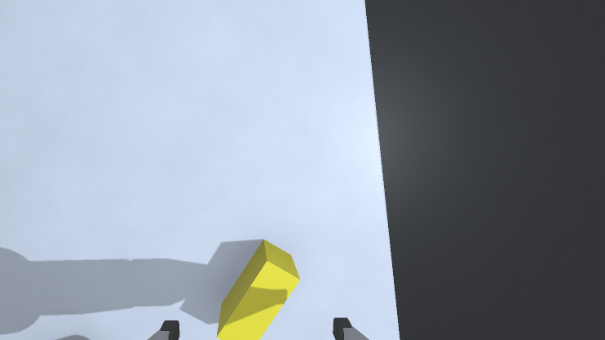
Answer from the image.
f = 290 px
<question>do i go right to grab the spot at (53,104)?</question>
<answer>no</answer>
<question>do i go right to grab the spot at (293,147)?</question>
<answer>yes</answer>
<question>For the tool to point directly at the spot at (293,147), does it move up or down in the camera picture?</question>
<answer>up</answer>
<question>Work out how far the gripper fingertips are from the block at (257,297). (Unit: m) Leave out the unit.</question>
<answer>0.038</answer>
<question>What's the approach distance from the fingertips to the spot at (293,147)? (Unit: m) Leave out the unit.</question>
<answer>0.083</answer>
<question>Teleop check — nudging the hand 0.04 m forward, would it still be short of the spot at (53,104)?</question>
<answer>yes</answer>
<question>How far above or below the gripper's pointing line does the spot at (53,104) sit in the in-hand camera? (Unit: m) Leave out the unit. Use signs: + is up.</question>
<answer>0.139</answer>
